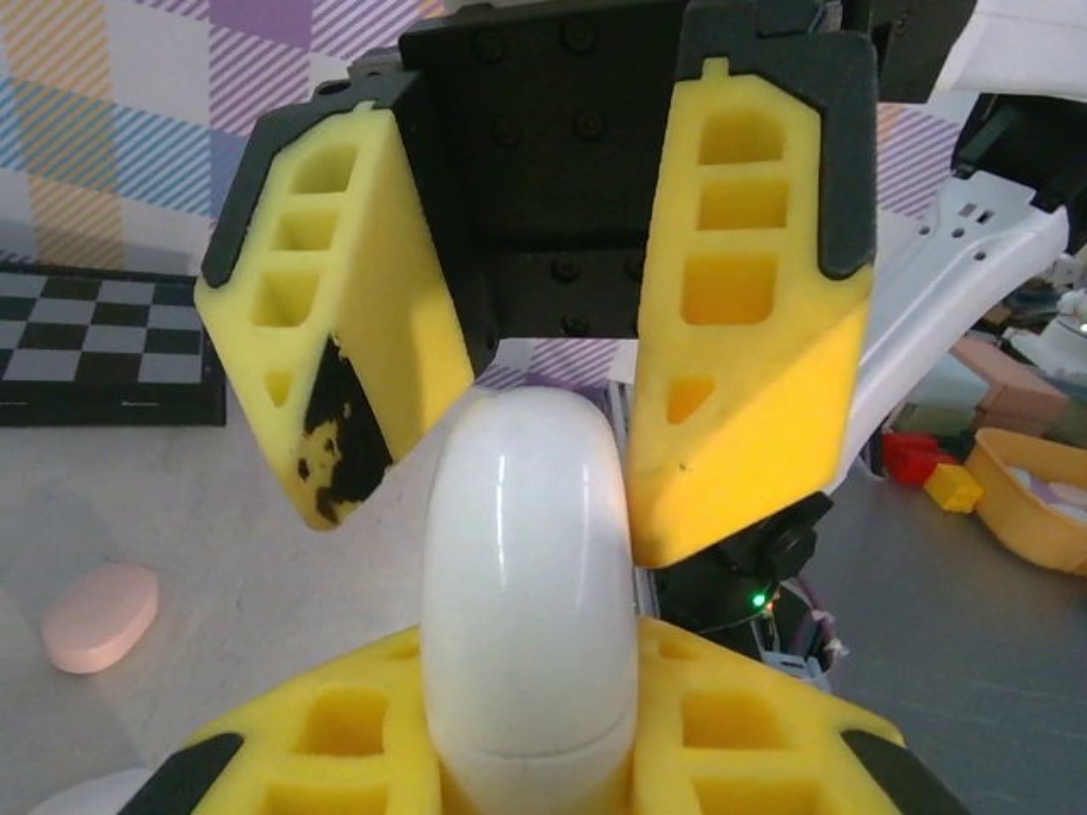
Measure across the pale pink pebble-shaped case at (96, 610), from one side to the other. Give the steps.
True span: about 4.5 cm
Edges: (72, 586), (132, 646)
Span in pixels = sqrt((132 - 72)^2 + (646 - 586)^2) = 85 px
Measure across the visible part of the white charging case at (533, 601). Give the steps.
True span: about 1.9 cm
Edges: (422, 601), (634, 601)
Span in pixels = 634 - 422 = 212 px
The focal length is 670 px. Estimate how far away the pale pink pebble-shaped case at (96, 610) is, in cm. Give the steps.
Depth = focal length * true span / span in pixels = 670 * 4.5 / 85 = 35.5 cm
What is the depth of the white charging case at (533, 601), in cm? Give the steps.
Depth = focal length * true span / span in pixels = 670 * 1.9 / 212 = 6.0 cm
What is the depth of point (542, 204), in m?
0.14
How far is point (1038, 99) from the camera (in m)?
0.36
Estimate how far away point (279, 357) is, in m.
0.09
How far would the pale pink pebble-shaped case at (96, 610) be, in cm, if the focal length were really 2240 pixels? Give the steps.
Depth = focal length * true span / span in pixels = 2240 * 4.5 / 85 = 118.6 cm
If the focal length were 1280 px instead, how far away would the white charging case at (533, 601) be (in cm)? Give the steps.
Depth = focal length * true span / span in pixels = 1280 * 1.9 / 212 = 11.5 cm
